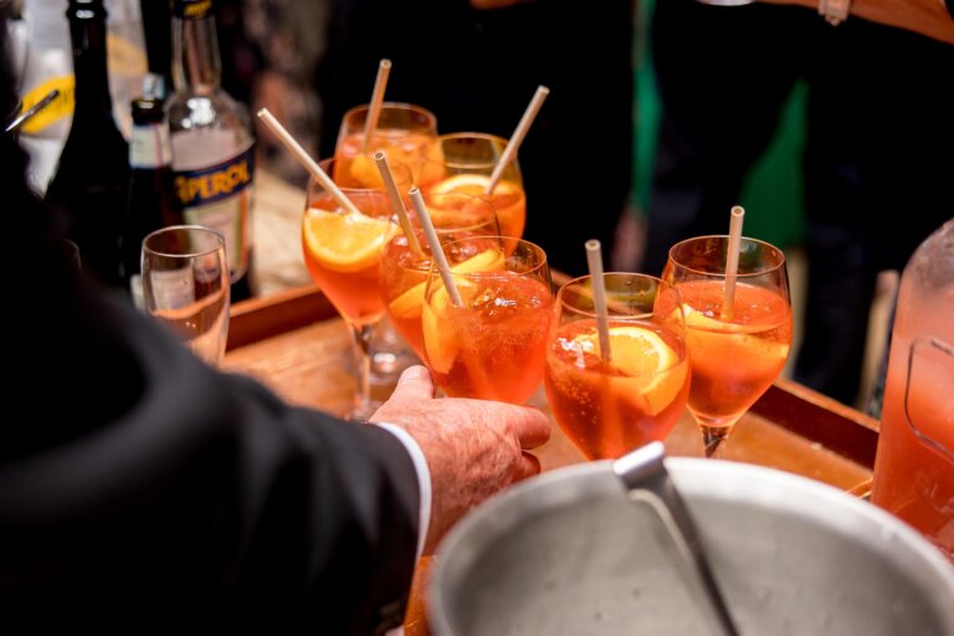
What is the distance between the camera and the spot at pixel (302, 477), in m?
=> 0.796 m
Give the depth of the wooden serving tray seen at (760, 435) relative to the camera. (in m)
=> 1.205 m
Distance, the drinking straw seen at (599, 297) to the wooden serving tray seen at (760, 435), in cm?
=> 32.2 cm
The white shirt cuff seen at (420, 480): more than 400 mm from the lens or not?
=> yes
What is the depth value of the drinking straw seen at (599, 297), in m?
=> 0.940 m
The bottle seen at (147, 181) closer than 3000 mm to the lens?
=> yes
